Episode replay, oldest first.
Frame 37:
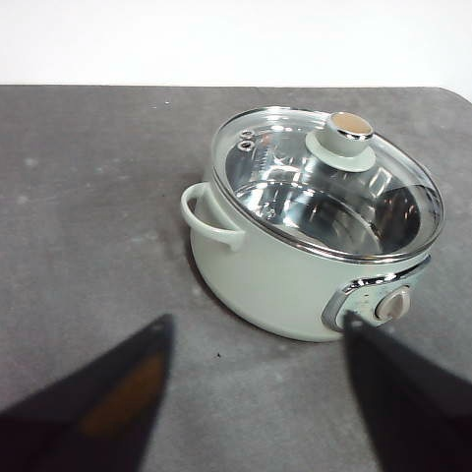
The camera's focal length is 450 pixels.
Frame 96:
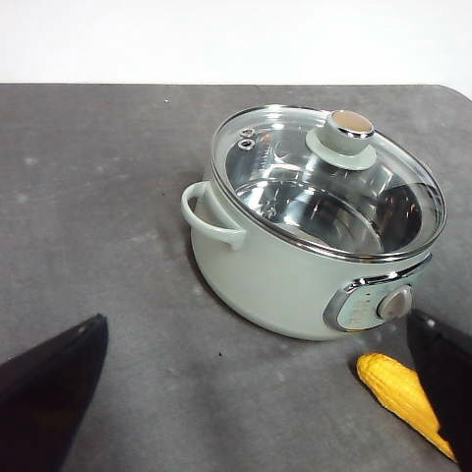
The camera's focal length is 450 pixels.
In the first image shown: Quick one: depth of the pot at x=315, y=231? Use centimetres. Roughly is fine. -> approximately 54 centimetres
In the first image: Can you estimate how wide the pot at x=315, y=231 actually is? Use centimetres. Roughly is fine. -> approximately 21 centimetres
